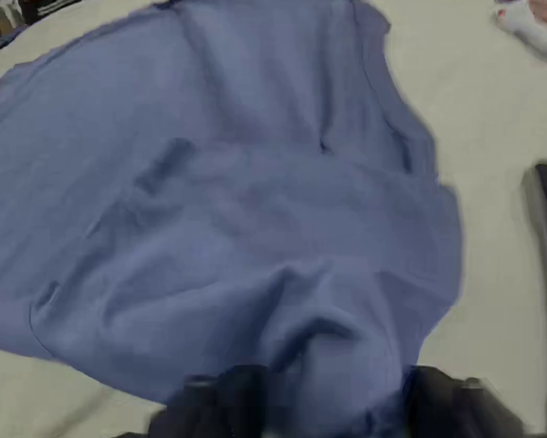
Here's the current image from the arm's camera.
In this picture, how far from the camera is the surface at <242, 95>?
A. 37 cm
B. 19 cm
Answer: B.
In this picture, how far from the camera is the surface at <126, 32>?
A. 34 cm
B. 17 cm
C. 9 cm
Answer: A.
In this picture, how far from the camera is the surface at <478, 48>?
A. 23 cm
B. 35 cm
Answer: A.
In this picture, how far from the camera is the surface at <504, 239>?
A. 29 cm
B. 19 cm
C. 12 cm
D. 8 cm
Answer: C.
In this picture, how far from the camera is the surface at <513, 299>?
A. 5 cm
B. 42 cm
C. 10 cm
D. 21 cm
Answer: C.
